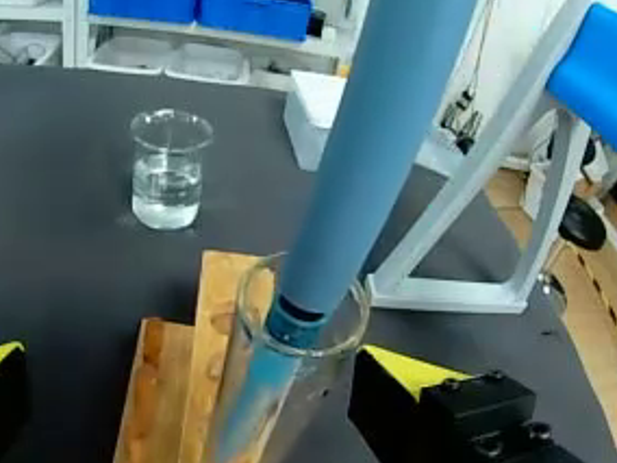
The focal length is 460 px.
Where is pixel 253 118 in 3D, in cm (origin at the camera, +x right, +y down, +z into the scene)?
(-6.8, -14.3, 56.6)

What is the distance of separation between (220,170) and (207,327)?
0.915 ft

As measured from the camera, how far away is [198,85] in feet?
2.003

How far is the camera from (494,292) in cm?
39.7

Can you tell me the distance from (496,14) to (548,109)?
7.987 feet

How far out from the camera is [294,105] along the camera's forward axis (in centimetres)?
52.8

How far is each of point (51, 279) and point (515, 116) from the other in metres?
0.343

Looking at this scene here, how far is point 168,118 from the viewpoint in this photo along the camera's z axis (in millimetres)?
353

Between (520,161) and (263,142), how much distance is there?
99.09 inches

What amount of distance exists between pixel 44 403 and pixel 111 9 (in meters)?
1.609

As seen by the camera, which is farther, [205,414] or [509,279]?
[509,279]

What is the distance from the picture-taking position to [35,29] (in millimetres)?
1715

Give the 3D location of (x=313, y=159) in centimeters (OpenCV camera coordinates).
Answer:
(0.7, -7.7, 49.7)

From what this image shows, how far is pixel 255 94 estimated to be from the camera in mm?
622

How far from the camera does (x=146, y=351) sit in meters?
0.264

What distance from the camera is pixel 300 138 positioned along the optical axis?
50.3 cm

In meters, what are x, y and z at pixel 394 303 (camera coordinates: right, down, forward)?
(0.071, 0.058, 0.368)

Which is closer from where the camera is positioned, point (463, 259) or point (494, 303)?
point (494, 303)

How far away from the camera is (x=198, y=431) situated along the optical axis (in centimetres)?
16.7

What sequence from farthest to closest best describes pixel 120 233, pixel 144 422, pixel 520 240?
pixel 520 240 > pixel 120 233 > pixel 144 422

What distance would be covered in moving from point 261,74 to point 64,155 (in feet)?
5.538

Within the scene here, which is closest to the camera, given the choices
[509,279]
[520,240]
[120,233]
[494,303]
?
[120,233]

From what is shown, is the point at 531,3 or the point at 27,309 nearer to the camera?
the point at 27,309
